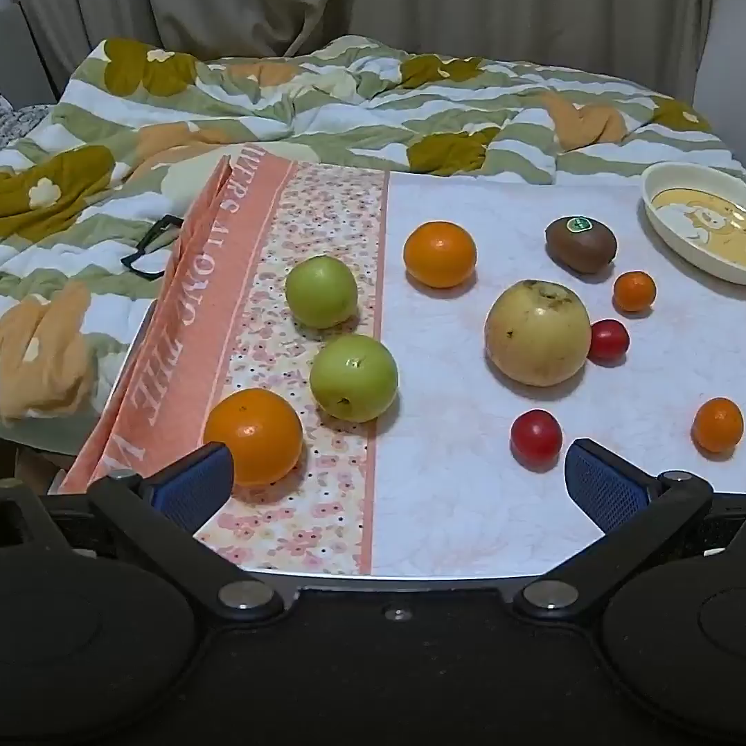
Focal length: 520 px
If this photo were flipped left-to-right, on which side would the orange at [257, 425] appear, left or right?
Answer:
right
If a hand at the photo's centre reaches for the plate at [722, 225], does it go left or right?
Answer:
right
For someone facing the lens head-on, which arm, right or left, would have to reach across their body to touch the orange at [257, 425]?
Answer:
left
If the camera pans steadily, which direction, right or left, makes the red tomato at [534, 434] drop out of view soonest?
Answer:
left
